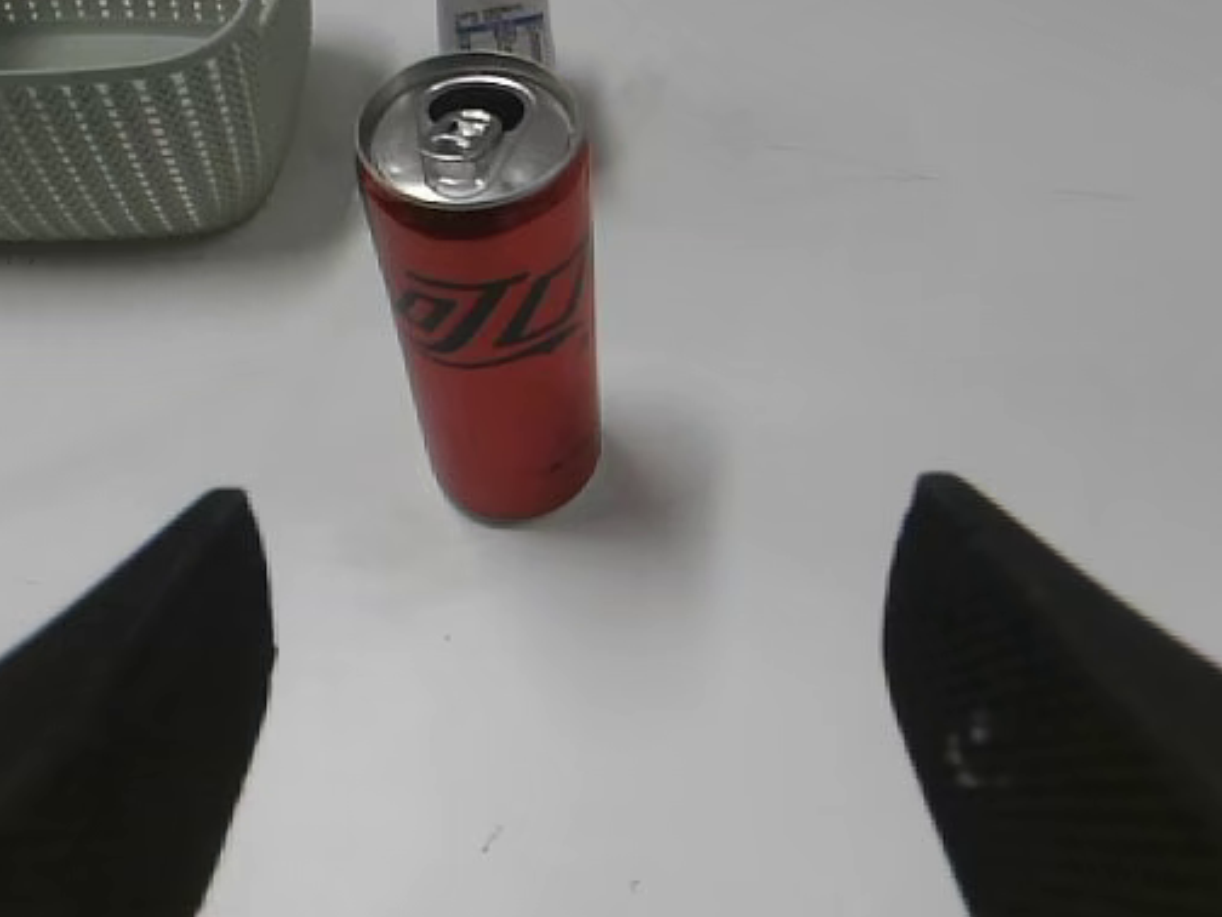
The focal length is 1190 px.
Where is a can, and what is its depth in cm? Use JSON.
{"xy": [474, 151], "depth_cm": 26.5}
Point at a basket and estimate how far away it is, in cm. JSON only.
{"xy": [64, 13], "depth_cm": 54.2}
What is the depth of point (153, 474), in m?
0.38
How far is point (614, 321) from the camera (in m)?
0.42
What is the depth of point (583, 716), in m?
0.33
